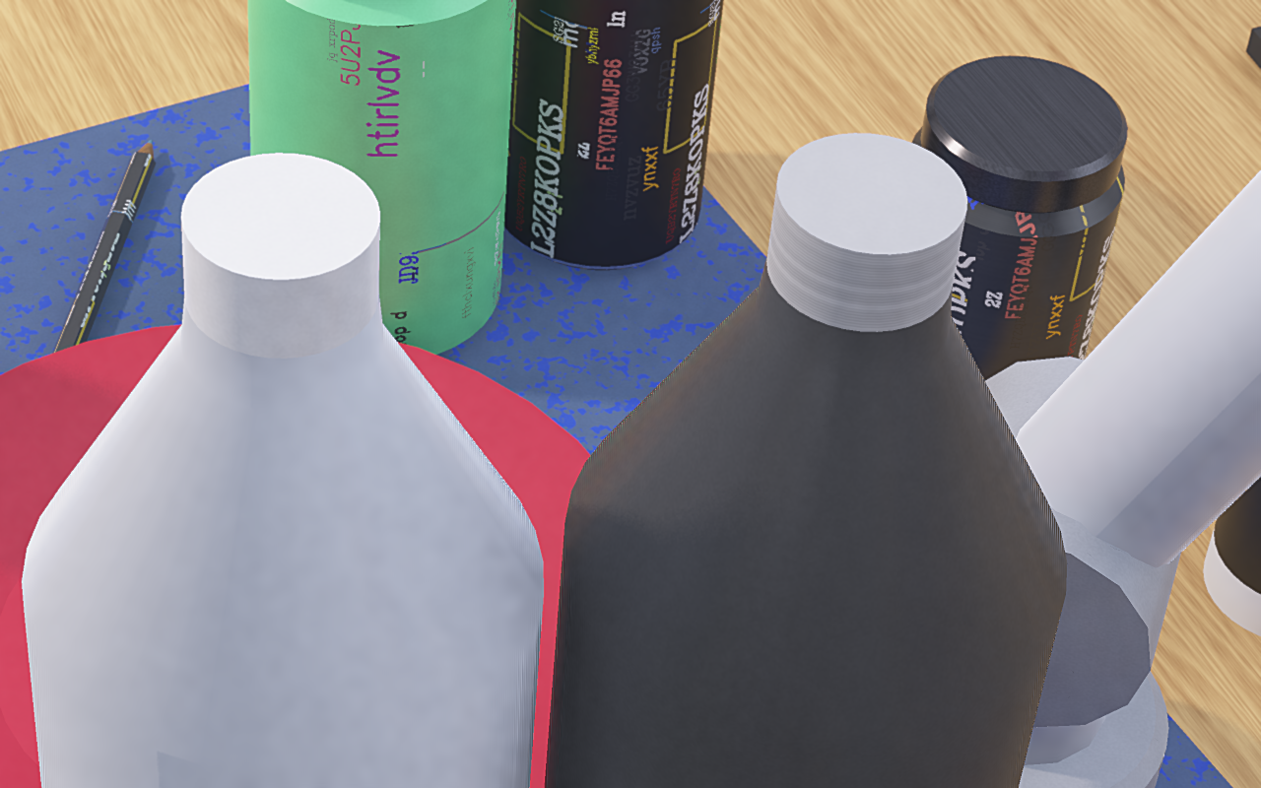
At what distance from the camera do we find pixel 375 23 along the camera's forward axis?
0.80 metres

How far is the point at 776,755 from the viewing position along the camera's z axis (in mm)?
496

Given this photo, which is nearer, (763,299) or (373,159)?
(763,299)

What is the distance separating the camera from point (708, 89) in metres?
0.90

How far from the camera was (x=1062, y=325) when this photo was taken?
86.9cm

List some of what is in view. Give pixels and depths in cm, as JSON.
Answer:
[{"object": "pencil", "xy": [107, 249], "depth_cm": 91.0}]

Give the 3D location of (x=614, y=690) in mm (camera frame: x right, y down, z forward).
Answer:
(-3, 50, 509)

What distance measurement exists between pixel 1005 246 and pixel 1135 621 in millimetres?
180

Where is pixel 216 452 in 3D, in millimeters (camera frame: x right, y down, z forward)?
(-64, 9, 465)

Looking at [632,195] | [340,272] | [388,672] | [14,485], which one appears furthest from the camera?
[632,195]

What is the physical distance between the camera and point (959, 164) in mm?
837

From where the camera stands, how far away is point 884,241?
46.1cm

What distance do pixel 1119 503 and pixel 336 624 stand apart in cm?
26.2

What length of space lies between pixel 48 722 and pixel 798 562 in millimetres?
129

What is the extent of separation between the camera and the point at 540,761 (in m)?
0.77

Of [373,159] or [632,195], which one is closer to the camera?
[373,159]

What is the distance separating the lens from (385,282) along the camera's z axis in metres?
0.86

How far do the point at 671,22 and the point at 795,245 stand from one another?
1.345ft
